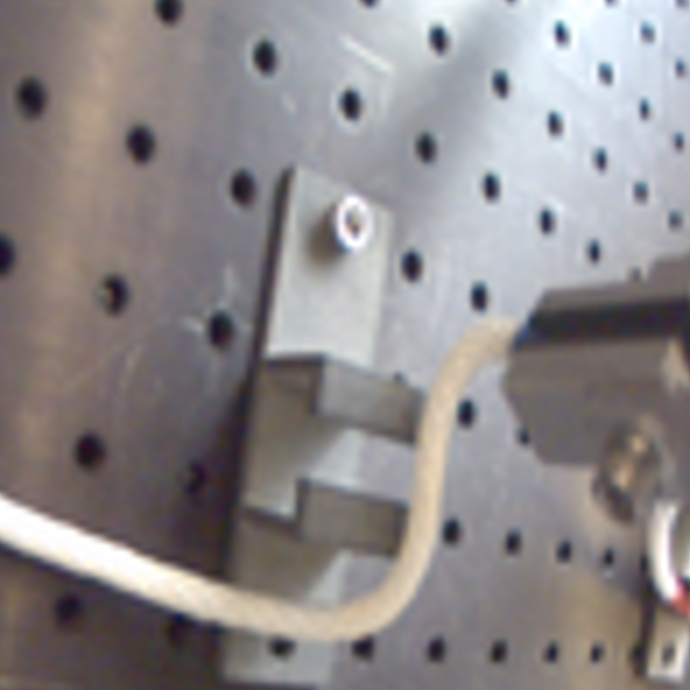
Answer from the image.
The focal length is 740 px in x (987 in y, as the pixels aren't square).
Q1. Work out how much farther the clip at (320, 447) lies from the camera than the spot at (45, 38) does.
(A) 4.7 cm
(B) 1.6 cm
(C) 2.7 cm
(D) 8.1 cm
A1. (C) 2.7 cm

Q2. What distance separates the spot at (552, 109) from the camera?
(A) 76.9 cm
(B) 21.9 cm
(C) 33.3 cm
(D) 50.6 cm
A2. (B) 21.9 cm

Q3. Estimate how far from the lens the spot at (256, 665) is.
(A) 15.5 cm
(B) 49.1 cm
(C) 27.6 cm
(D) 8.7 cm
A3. (A) 15.5 cm

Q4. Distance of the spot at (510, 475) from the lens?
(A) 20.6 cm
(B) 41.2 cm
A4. (A) 20.6 cm

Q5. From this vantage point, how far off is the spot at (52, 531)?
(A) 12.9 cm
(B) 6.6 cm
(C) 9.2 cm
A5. (A) 12.9 cm

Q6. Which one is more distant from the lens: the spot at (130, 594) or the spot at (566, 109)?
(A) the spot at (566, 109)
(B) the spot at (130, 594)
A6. (A) the spot at (566, 109)

